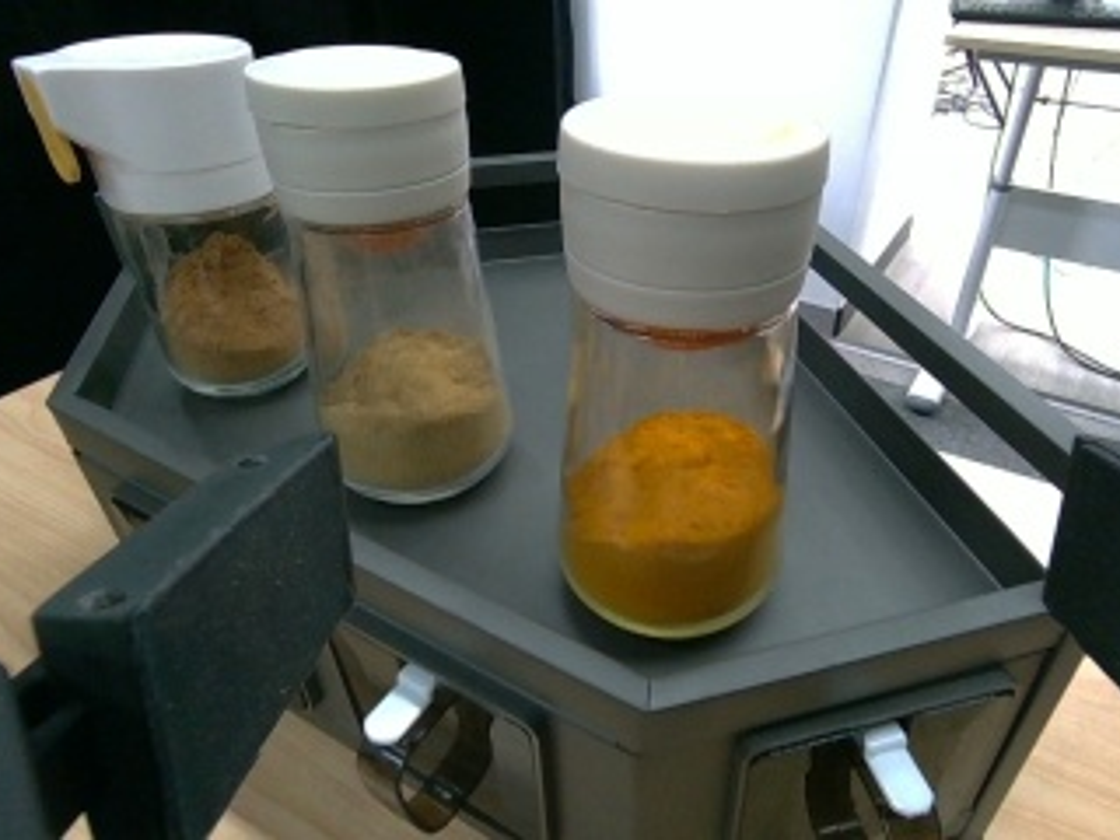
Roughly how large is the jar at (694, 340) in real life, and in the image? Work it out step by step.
Real size: about 12.5 cm
Edges: (694, 103), (694, 635)
Size in pixels = 635 - 103 = 532 px
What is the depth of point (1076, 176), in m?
1.966
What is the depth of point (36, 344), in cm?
113.8
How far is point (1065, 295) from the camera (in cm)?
218.8
